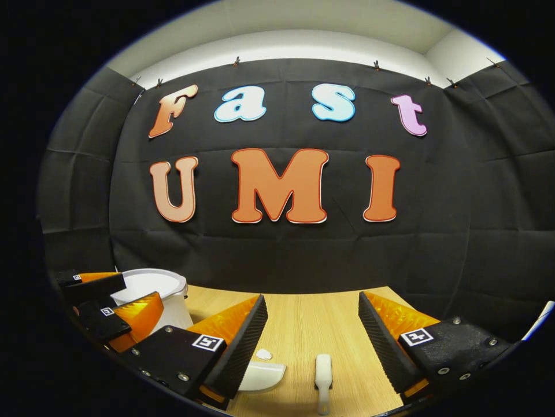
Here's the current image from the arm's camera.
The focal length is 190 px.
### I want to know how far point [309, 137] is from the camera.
60.3 centimetres

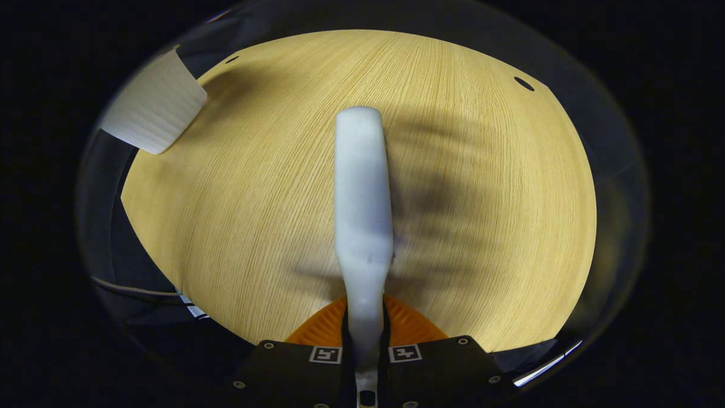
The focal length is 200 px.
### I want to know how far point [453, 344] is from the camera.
6.1 centimetres

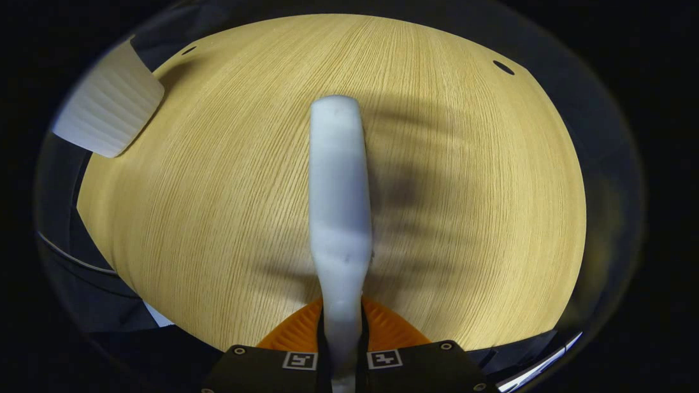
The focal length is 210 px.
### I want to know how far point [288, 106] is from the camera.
19.9 centimetres

